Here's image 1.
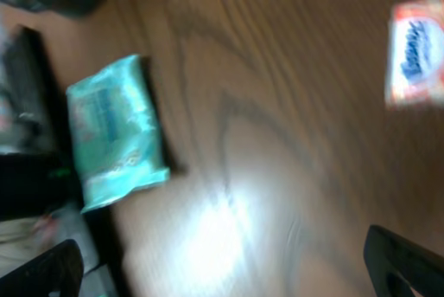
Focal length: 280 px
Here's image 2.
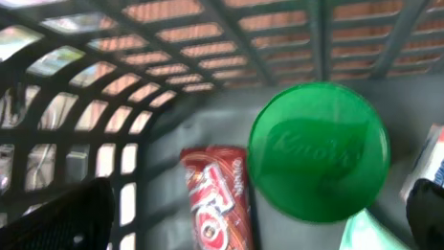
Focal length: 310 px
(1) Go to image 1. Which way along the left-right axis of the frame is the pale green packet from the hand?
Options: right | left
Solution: left
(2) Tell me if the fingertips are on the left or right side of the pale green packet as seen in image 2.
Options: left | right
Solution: left
